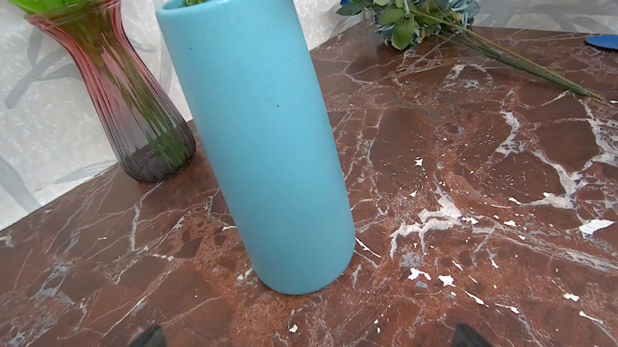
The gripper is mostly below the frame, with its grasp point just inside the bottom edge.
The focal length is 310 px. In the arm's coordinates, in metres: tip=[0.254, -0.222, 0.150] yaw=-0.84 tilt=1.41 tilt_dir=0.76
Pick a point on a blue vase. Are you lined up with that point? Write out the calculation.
Blue vase: at (255, 131)
Spot straight below the gripper: below the picture
Error right in the picture ≈ -0.026 m
Error up in the picture ≈ 0.109 m
Picture right, in the arm's axes = (cos(yaw), sin(yaw)) = (cos(-0.84), sin(-0.84)) = (0.667, -0.745)
Picture up, in the arm's axes = (-sin(yaw), cos(yaw)) = (0.745, 0.667)
Move = error right × picture right + error up × picture up = -0.026 × (0.667, -0.745) + 0.109 × (0.745, 0.667) = (0.064, 0.092) m
Goal = tip + move = (0.254, -0.222) + (0.064, 0.092) = (0.318, -0.130) m
Distance to move = √(0.064² + 0.092²) = 0.112 m
Lined up (within 0.02 m)? 0.112 ≥ 0.02, so no
